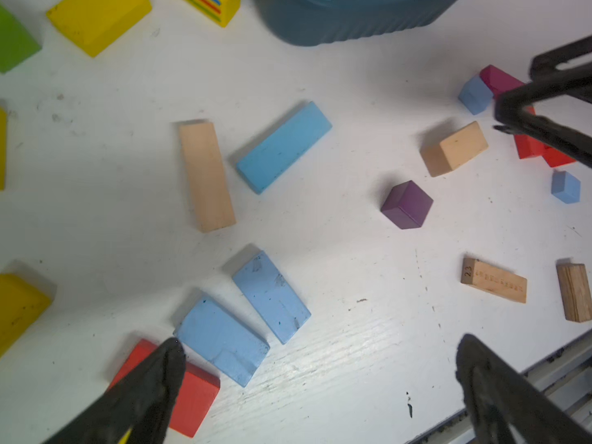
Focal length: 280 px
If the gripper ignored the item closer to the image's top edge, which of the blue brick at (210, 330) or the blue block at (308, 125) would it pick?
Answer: the blue brick
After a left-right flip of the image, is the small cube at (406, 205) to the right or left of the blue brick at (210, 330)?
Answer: left
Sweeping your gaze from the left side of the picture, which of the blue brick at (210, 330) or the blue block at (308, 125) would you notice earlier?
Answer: the blue brick
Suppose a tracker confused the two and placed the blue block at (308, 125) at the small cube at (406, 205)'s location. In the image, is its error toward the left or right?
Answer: right
